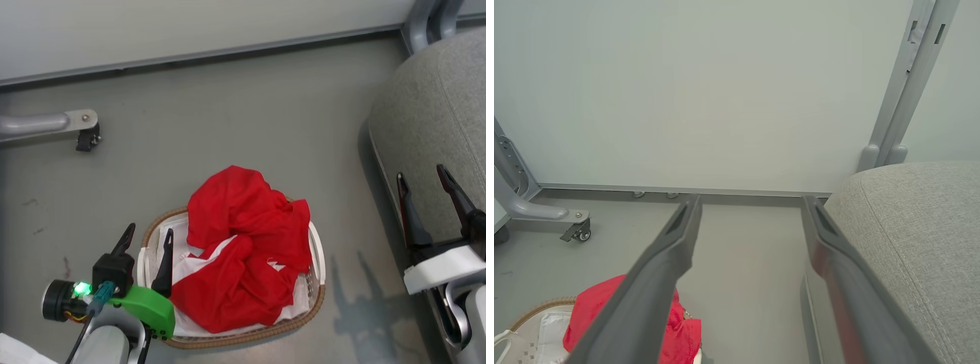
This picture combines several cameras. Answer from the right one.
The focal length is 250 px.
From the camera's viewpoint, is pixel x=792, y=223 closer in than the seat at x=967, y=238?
No

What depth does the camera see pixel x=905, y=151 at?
Looks like 59.8 cm.

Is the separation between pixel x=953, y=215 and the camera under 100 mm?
No

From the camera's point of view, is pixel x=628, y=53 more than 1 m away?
No

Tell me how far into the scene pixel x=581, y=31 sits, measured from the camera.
Pixel x=581, y=31 sits about 49.7 cm away.

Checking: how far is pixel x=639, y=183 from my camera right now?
Estimated at 73.4 cm.

